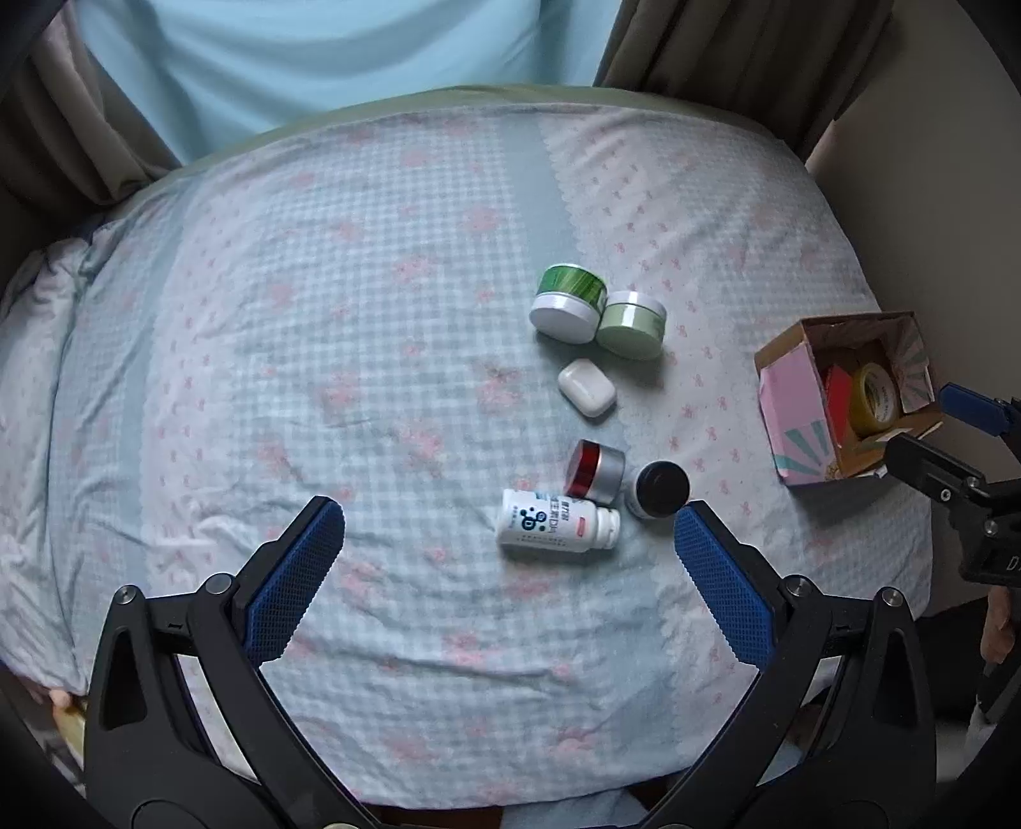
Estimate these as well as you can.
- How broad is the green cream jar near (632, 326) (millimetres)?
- 64 millimetres
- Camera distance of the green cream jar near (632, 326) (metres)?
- 0.354 metres
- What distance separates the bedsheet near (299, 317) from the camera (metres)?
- 0.403 metres
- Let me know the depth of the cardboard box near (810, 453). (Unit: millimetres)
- 325 millimetres
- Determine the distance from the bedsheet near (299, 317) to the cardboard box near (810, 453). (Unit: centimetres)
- 58.8 centimetres
